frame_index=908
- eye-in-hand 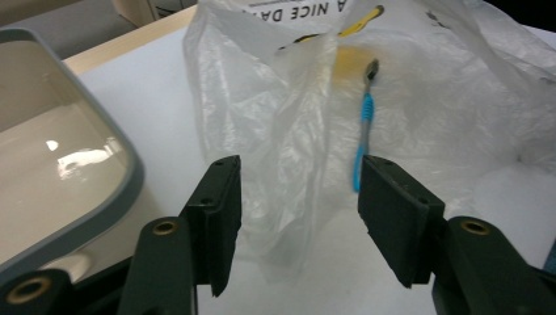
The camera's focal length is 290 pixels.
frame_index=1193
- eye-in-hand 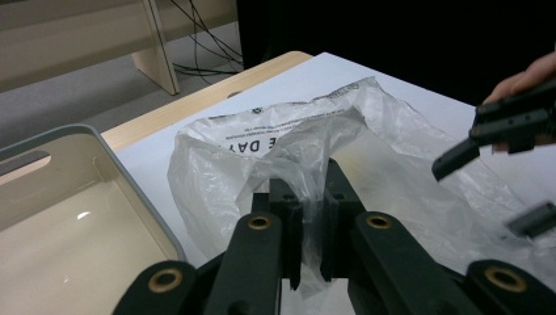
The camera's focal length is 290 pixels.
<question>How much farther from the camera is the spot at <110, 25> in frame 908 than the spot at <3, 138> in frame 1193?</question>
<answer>13.3 in.</answer>
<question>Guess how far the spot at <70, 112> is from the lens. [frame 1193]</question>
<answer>Approx. 69.9 in.</answer>
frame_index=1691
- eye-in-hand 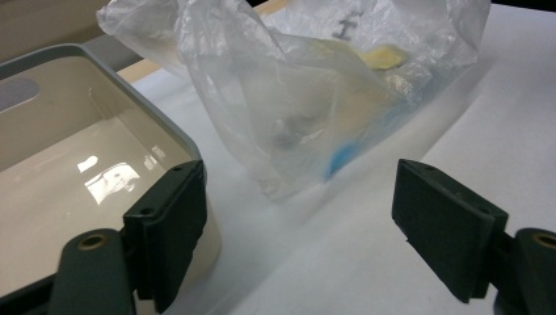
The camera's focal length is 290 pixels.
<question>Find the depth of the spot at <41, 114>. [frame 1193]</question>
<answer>Approx. 69.0 in.</answer>
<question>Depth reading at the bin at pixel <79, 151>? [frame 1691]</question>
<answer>Approx. 11.8 in.</answer>
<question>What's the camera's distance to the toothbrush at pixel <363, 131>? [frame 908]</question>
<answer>Approx. 11.4 in.</answer>
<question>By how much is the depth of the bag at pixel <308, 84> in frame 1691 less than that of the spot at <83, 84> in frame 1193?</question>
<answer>72.1 in.</answer>
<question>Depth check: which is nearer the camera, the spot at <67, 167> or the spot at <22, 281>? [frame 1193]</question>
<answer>The spot at <22, 281>.</answer>
